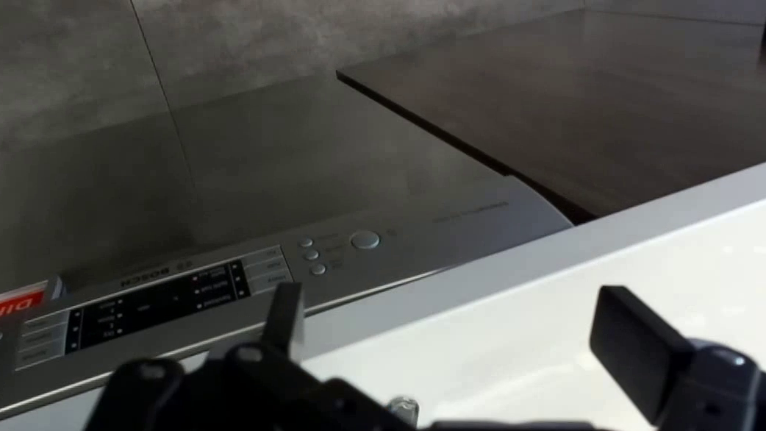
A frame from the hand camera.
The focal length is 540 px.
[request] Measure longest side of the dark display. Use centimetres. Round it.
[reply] 12 cm
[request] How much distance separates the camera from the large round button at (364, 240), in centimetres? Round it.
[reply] 39 cm
